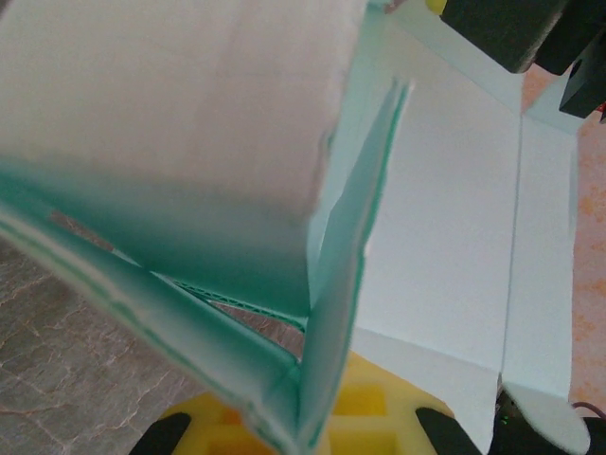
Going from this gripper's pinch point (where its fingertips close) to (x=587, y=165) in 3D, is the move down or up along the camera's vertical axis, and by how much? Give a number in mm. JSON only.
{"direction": "up", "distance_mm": 133}

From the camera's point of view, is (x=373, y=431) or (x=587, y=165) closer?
(x=373, y=431)

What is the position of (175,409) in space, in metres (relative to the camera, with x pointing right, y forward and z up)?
(-0.022, 0.066, -0.032)

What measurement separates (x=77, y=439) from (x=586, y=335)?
2.537ft

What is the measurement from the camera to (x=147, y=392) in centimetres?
19.5

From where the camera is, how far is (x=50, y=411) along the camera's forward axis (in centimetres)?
16.7

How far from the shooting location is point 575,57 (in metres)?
0.119

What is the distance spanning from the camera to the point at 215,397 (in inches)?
2.77

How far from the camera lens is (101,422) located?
0.589 feet

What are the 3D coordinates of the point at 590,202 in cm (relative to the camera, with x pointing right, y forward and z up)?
(46.4, 58.6, 4.1)

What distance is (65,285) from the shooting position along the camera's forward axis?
17.5 centimetres

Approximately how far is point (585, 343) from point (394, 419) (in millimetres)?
784

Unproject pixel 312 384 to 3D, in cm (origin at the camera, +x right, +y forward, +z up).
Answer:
(0.3, 7.3, -3.1)

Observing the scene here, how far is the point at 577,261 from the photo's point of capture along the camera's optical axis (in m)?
0.621

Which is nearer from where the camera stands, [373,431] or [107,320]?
[373,431]

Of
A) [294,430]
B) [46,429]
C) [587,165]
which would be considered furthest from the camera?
[587,165]

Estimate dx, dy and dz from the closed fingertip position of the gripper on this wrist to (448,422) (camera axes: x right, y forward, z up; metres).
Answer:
(0.023, -0.034, 0.004)

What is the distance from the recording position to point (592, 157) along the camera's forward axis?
0.570 metres

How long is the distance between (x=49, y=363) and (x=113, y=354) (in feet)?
0.089

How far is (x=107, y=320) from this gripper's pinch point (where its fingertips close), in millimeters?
135

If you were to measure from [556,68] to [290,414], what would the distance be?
0.454ft

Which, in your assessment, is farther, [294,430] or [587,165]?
[587,165]

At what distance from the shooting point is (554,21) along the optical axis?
0.369 feet

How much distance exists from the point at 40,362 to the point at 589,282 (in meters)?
0.755

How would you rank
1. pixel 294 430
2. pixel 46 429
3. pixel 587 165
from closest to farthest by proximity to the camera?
1. pixel 294 430
2. pixel 46 429
3. pixel 587 165

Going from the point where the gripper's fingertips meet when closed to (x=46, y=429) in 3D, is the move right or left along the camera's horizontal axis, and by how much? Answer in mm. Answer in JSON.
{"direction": "left", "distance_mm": 114}

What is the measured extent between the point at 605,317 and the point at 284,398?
0.762m
